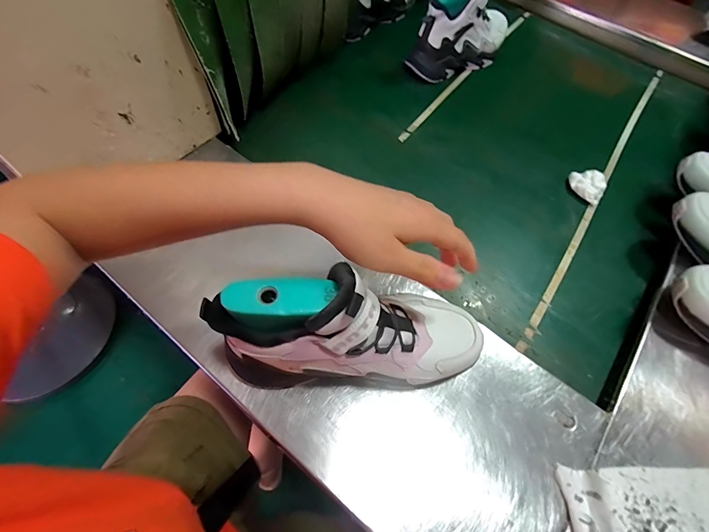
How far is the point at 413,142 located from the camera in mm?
607

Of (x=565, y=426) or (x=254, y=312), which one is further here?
(x=565, y=426)

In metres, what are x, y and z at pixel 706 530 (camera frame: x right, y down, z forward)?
(0.308, 0.232, 0.319)

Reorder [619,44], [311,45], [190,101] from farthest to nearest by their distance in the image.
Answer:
[619,44] > [311,45] > [190,101]

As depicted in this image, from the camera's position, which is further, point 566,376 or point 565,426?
point 566,376

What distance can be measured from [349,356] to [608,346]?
0.356 m

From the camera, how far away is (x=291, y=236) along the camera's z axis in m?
0.500

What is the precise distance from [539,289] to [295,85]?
0.508m

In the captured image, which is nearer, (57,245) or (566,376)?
(57,245)

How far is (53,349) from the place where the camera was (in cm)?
106.4

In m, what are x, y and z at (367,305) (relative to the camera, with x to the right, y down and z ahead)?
(0.010, 0.030, 0.279)

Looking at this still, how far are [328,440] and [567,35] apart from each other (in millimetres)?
991

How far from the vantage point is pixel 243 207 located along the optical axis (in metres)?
0.241

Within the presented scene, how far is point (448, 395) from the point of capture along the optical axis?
0.379 meters

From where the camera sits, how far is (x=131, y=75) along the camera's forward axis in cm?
40.0

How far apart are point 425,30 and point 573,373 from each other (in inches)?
22.94

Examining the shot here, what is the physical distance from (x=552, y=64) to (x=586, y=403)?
2.422 feet

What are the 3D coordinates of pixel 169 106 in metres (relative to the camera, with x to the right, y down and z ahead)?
(-0.235, -0.202, 0.462)

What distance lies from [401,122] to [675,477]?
568 millimetres

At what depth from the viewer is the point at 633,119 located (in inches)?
26.81

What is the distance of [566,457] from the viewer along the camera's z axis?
1.170 feet

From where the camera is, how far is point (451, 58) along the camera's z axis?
66.3 cm

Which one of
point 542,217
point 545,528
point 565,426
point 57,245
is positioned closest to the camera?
point 57,245
